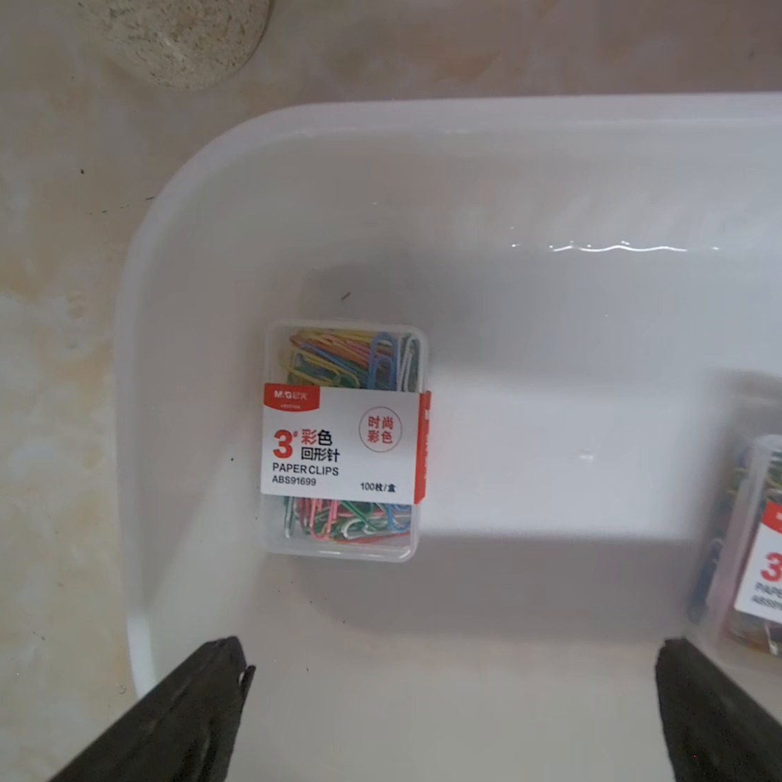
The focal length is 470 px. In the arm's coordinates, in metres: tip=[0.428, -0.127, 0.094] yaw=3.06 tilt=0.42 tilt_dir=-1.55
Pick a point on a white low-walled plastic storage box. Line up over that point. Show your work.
White low-walled plastic storage box: at (670, 273)
Spot straight below the gripper: (447, 546)
Error right in the picture: about 0.073 m
Error up in the picture: about 0.088 m
Picture right, in the arm's axes = (cos(yaw), sin(yaw)) = (cos(3.06), sin(3.06)) = (-0.997, 0.082)
Picture up, in the arm's axes = (-sin(yaw), cos(yaw)) = (-0.082, -0.997)
Move = error right * picture right + error up * picture up = 0.073 * (-0.997, 0.082) + 0.088 * (-0.082, -0.997) = (-0.080, -0.082) m
Target = tip + move = (0.428, -0.127) + (-0.080, -0.082) = (0.348, -0.209) m
Length of the move = sqrt((-0.080)^2 + (-0.082)^2) = 0.115 m
Lined up before the move (within 0.02 m)? 0.115 >= 0.02, so no
